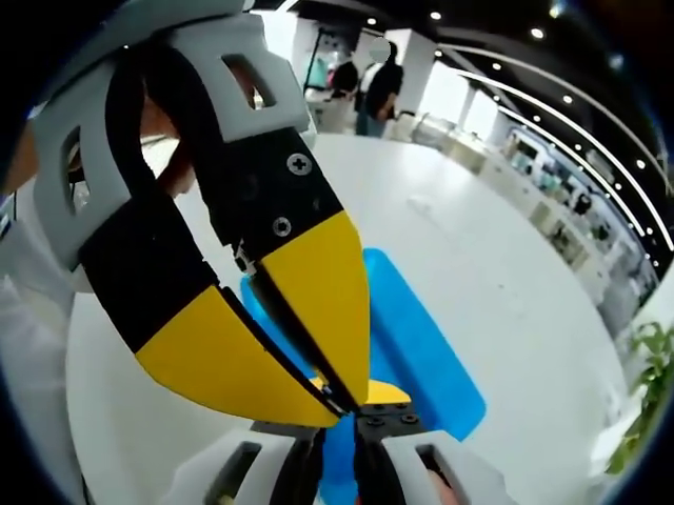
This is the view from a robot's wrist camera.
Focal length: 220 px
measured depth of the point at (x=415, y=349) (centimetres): 18.0
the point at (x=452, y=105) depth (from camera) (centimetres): 295.0
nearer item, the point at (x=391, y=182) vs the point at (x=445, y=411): point at (x=445, y=411)
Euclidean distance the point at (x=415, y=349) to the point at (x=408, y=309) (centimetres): 3.7
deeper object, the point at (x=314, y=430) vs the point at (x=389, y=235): point at (x=389, y=235)
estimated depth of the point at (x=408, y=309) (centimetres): 18.4
